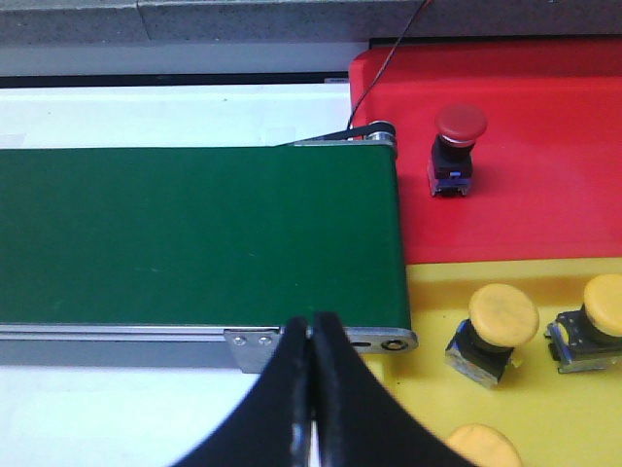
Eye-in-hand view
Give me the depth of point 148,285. Somewhere near 30.2 centimetres.
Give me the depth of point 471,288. Somewhere near 33.9 centimetres.
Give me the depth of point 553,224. Somewhere near 38.9 centimetres.
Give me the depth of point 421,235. Somewhere near 39.0 centimetres.
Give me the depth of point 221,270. Somewhere near 30.6 centimetres.
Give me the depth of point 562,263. Somewhere near 33.7 centimetres.
